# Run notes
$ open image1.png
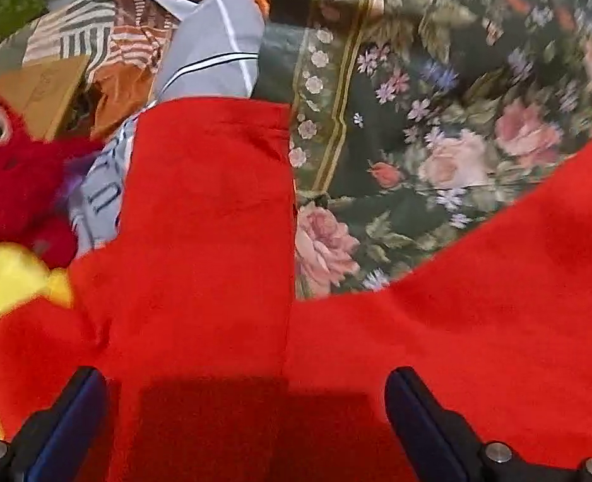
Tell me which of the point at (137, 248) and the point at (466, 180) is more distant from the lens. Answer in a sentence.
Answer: Looking at the point at (137, 248) and the point at (466, 180), the one further back is the point at (466, 180).
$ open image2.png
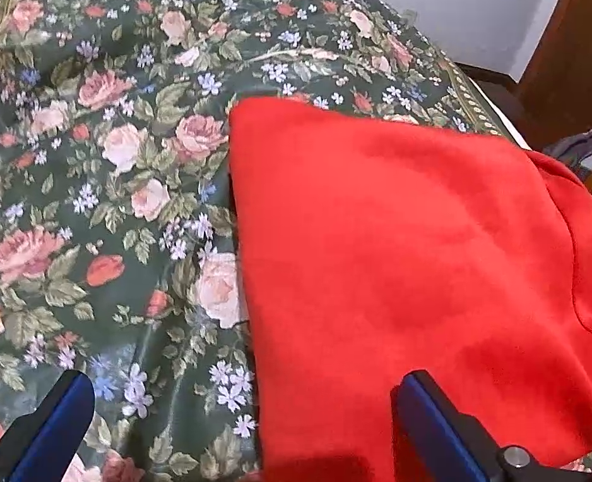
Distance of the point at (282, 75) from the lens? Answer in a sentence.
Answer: From the viewpoint of this photo, the point at (282, 75) is 32.0cm away.
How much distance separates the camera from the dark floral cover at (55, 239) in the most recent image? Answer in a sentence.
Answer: The range from the camera to the dark floral cover at (55, 239) in the most recent image is 25.1cm.
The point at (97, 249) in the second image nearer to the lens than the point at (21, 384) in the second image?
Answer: no
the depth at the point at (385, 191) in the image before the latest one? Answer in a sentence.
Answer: Relative to the camera, the point at (385, 191) in the image before the latest one sits at a depth of 24.0cm.
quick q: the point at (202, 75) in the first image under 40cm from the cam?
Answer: yes
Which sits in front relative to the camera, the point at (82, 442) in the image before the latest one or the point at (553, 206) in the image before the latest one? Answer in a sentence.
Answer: Checking the point at (82, 442) in the image before the latest one against the point at (553, 206) in the image before the latest one, the one with less depth is the point at (82, 442) in the image before the latest one.
